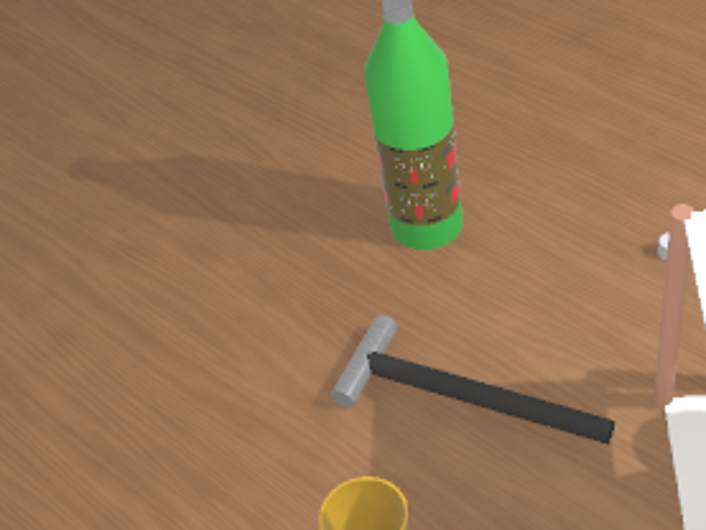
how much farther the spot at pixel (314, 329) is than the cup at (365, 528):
21.2 cm
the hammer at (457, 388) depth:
116.5 cm
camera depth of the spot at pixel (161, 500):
115.3 cm
